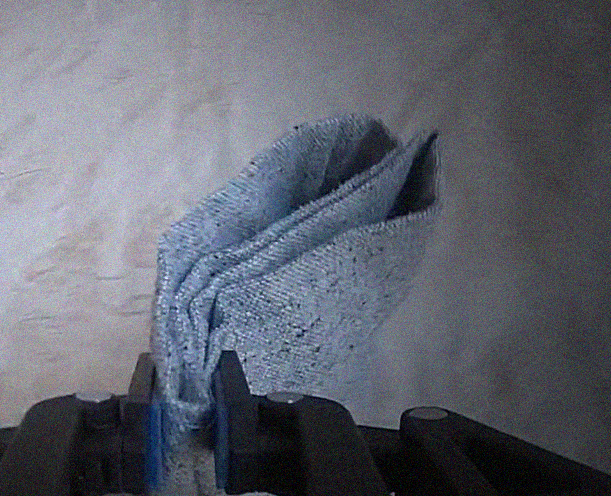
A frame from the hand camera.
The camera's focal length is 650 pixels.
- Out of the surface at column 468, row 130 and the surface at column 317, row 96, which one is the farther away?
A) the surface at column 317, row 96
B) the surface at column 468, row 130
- A) the surface at column 317, row 96
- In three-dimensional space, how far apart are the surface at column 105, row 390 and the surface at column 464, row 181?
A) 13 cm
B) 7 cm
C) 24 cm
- C) 24 cm
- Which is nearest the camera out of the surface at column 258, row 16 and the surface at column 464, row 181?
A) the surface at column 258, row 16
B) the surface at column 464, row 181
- B) the surface at column 464, row 181
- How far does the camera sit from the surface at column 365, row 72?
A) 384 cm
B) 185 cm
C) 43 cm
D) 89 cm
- C) 43 cm
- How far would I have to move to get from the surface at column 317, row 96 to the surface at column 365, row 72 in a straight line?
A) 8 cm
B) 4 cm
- B) 4 cm
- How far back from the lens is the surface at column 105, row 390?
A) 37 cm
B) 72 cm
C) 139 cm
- A) 37 cm
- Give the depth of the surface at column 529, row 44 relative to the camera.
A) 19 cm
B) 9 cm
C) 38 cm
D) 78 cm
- C) 38 cm
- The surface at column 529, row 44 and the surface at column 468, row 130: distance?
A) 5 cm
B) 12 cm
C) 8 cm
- C) 8 cm
